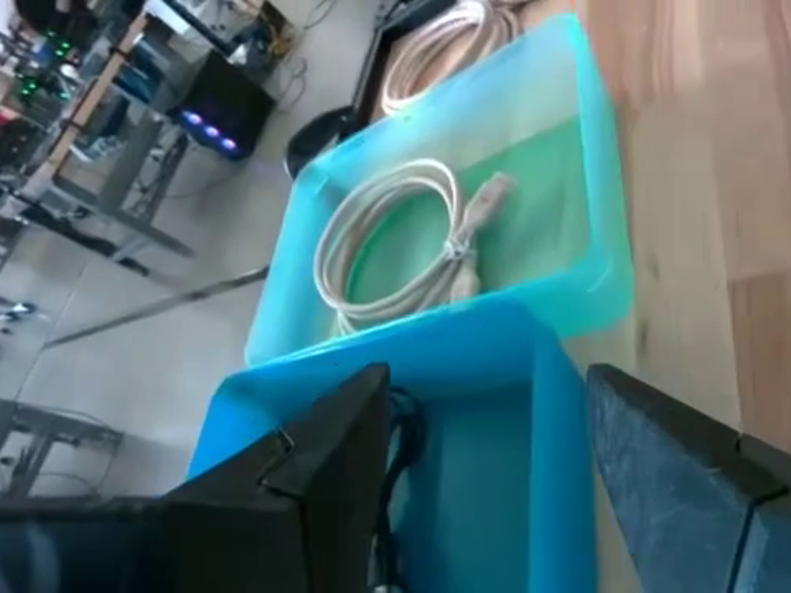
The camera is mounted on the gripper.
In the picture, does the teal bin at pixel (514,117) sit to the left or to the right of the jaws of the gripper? right
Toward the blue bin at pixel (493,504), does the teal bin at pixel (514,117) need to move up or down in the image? down
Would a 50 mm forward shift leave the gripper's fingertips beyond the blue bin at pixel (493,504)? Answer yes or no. no
